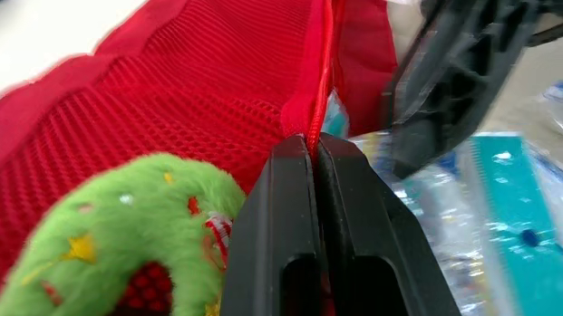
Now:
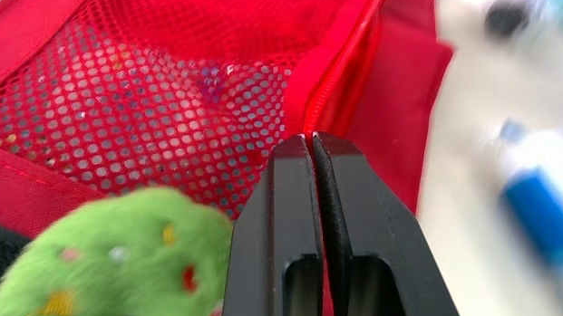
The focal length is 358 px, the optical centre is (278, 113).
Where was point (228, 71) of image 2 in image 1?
hidden
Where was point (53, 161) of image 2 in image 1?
out of view
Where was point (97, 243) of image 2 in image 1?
moved
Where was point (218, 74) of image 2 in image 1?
hidden
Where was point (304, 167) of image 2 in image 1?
on the gripper
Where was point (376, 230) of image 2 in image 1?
on the gripper
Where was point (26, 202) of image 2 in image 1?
out of view
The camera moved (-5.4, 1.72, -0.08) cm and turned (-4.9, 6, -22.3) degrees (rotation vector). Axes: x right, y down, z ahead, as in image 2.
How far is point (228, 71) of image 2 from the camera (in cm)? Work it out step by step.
Same point in image 1: hidden, so can't triangulate
Depth by eye ~ 13.9 cm
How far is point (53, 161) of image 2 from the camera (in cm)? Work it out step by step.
Same point in image 1: out of view, so can't triangulate
Depth by eye ~ 11.0 cm
